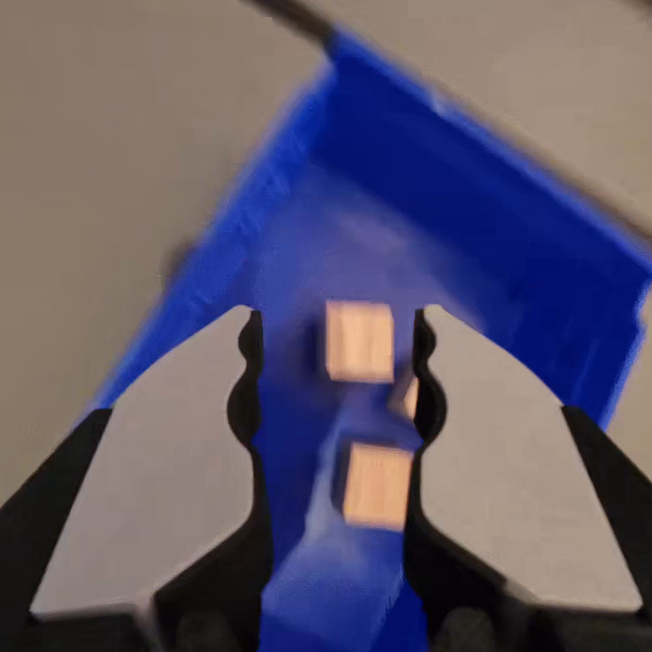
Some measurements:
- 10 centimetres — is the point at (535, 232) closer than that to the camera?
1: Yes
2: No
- 2
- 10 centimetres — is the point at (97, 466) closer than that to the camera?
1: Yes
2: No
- 1
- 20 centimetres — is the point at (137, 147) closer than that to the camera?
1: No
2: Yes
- 1
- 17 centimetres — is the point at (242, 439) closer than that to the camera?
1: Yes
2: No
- 1
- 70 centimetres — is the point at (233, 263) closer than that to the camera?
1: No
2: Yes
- 2
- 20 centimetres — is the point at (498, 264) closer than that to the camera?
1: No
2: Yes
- 1
